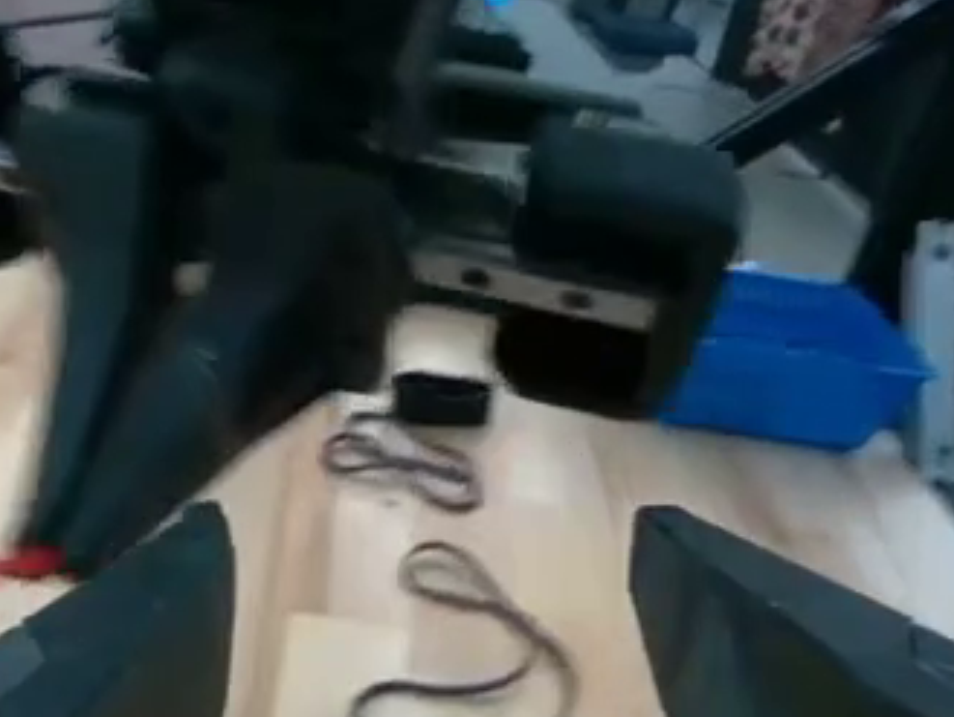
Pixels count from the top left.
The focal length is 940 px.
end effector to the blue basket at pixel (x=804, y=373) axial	13.8 inches
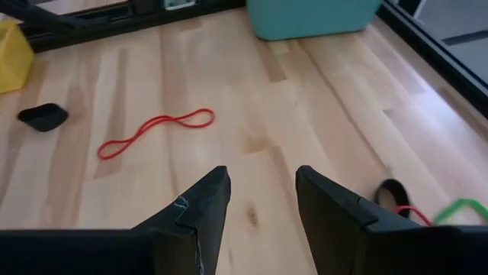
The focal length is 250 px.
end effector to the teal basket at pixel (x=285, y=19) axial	11.2 inches
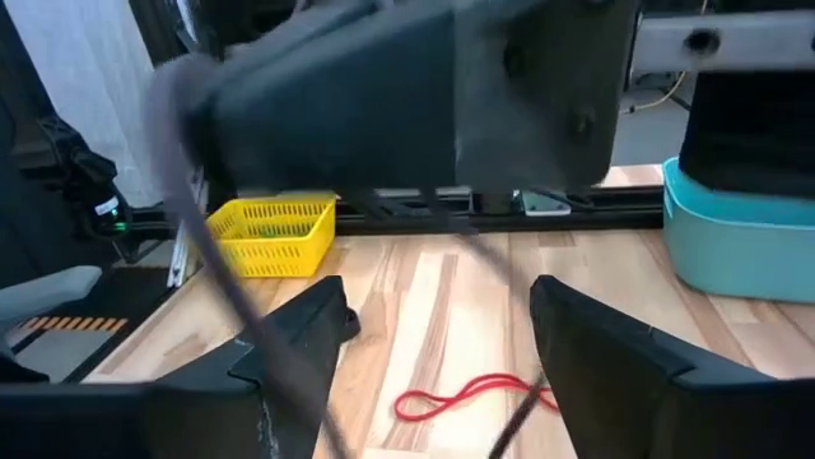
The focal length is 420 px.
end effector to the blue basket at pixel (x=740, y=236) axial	7.6 inches
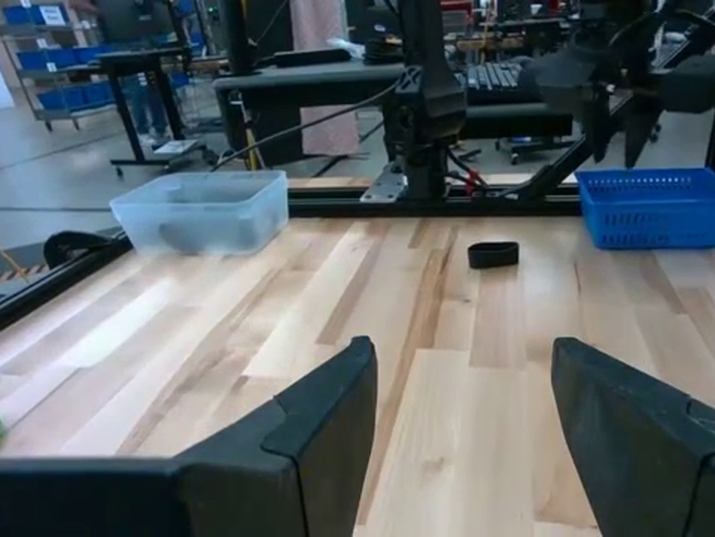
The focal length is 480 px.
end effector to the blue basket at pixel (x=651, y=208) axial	14.8 inches
